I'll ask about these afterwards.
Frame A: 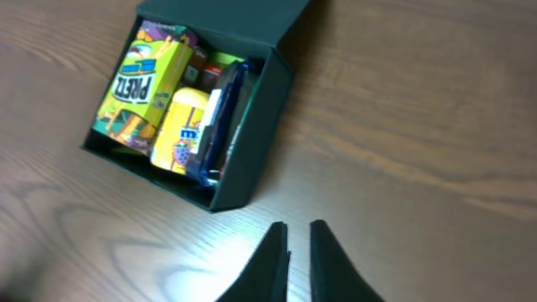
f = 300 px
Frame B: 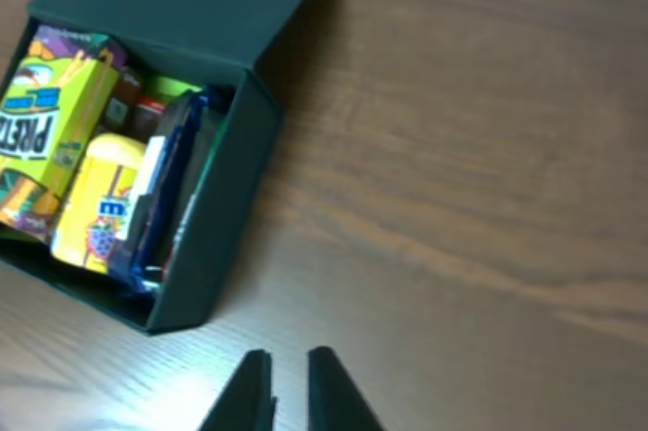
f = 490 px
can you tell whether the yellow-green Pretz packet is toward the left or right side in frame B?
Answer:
left
